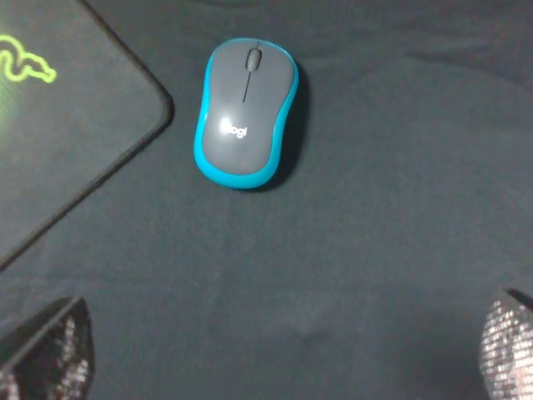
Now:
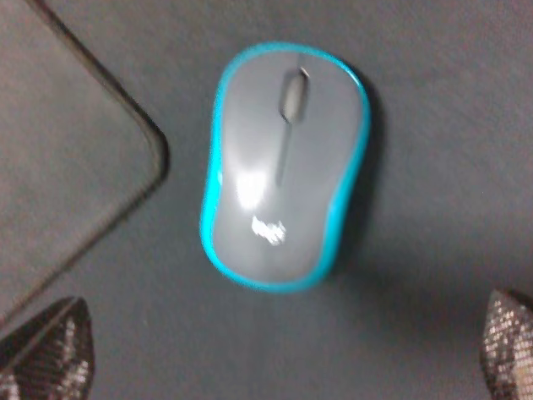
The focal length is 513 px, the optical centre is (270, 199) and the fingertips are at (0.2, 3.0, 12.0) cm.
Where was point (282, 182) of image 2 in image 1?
[245, 100]
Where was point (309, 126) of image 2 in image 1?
[263, 75]
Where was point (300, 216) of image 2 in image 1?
[257, 123]
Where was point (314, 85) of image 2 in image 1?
[265, 56]
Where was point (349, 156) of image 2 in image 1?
[286, 94]
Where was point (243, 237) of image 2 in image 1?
[221, 136]
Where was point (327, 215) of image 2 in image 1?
[274, 126]
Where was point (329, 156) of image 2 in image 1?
[274, 91]
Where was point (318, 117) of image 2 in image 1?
[268, 72]
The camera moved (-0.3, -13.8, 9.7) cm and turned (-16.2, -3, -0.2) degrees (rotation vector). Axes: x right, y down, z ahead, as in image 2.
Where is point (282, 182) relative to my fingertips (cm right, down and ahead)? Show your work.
In image 1: (245, 100)
Lens distortion: small
With the camera's turn undone = (245, 100) rotated by (16.2, 3, 0.2) degrees = (272, -64)
Shift in y = -64 - 182 = -246 px
Pixels from centre = -64 - 199 = -263 px
Depth = (focal length * move down - pixels from centre * move ahead) / shift = (513 * (-13.8) - (-263) * 9.7) / (-246) = (-7079.4 - (-2551.1)) / (-246) = -4528.3 / (-246) = 18.4 cm
Right of the camera = (x - centre x) * depth / focal length = (282 - 270) * 18.4 / 513 = 0.4 cm
Down from the camera = (y - centre y) * depth / focal length = (182 - 199) * 18.4 / 513 = -0.6 cm
Offset = (right, down, depth) - fingertips = (0.4, -0.6, 18.4) - (0.2, 3.0, 12.0) = (0.2, -3.6, 6.4) cm
If I closed now, would that point be between the fingertips? no
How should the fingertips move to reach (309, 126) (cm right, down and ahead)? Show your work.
In image 1: (263, 75)
Lens distortion: small
With the camera's turn undone = (263, 75) rotated by (16.2, 3, 0.2) degrees = (292, -95)
Shift in y = -95 - 126 = -221 px
Pixels from centre = -95 - 199 = -294 px
Depth = (focal length * move down - pixels from centre * move ahead) / shift = (513 * (-13.8) - (-294) * 9.7) / (-221) = (-7079.4 - (-2851.8)) / (-221) = -4227.6 / (-221) = 19.1 cm
Right of the camera = (x - centre x) * depth / focal length = (309 - 270) * 19.1 / 513 = 1.5 cm
Down from the camera = (y - centre y) * depth / focal length = (126 - 199) * 19.1 / 513 = -2.7 cm
Offset = (right, down, depth) - fingertips = (1.5, -2.7, 19.1) - (0.2, 3.0, 12.0) = (1.3, -5.7, 7.1) cm
If I closed now, would that point be between the fingertips? no
